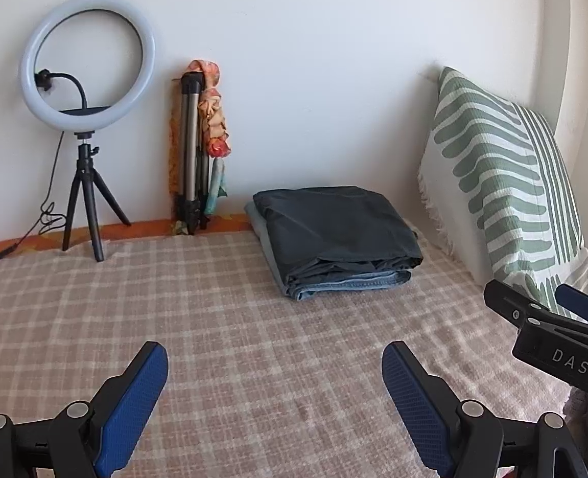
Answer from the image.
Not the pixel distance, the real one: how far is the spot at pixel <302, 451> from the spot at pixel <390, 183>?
Looks like 68.0 cm.

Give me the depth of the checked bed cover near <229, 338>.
I'd say 37.2 cm.

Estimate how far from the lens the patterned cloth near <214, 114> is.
About 49.1 cm from the camera.

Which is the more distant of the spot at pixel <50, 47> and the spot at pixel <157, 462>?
The more distant is the spot at pixel <50, 47>.

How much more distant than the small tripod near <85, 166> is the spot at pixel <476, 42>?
20.0 cm behind.

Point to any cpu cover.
I can't see the cpu cover here.

